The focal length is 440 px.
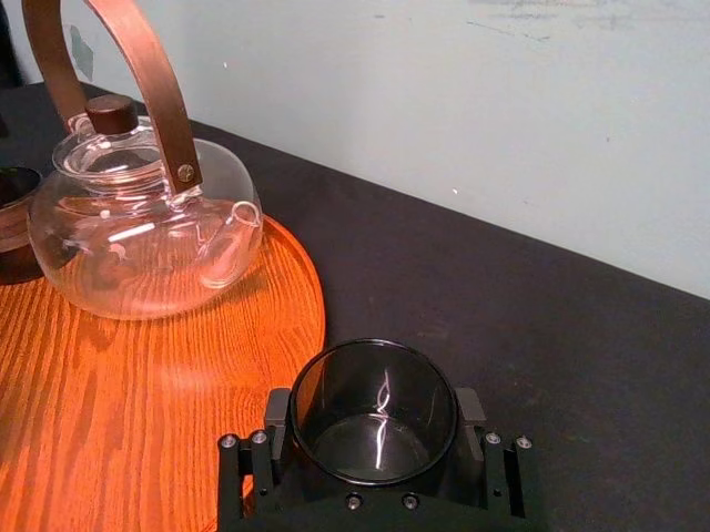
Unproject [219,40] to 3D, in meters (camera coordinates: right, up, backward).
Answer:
(-0.148, 0.250, -0.465)

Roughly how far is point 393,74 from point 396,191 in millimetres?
106

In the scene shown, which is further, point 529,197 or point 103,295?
point 529,197

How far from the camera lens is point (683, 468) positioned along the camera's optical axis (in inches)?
8.23

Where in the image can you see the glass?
(376, 433)

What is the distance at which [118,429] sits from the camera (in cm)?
22.4

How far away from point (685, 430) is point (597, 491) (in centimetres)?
6.6

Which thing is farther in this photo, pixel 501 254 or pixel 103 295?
pixel 501 254

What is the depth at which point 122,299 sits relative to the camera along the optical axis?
0.259 meters

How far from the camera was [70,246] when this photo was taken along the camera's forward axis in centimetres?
25.0

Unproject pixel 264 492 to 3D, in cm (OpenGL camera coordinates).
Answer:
(-3.0, -7.2, -14.1)

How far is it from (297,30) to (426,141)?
15.9cm

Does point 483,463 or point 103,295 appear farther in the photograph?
point 103,295

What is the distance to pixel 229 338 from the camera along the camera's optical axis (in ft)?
0.890

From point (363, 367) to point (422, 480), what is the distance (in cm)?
5.5

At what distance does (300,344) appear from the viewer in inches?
10.52

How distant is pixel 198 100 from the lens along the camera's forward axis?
542 millimetres

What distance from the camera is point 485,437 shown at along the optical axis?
0.504ft
